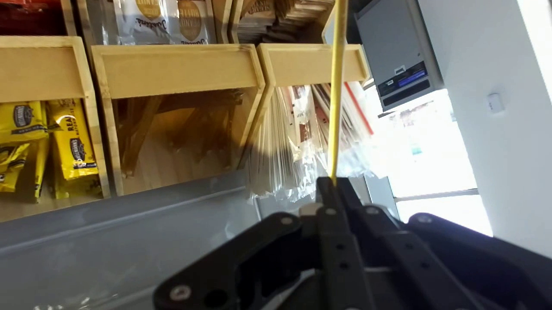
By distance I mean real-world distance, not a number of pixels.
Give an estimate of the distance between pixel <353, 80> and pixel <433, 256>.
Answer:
366 mm
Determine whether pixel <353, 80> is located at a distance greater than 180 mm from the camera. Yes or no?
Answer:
yes
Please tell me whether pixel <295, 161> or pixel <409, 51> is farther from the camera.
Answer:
pixel <409, 51>
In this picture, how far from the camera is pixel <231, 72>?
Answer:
341 mm
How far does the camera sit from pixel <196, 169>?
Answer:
451 mm
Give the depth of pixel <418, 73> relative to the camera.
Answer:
2285 mm
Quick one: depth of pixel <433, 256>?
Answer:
93 mm
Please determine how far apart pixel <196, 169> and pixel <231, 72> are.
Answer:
169 mm
